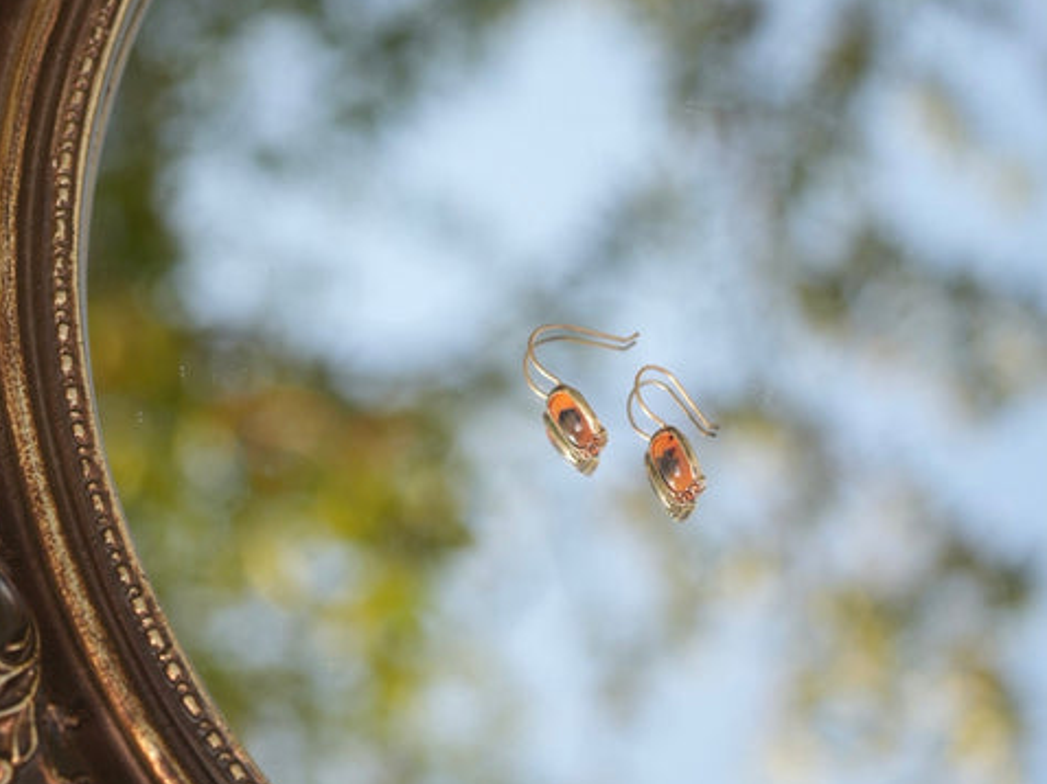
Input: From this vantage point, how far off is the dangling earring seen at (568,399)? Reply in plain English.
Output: Maybe 17.8 in.
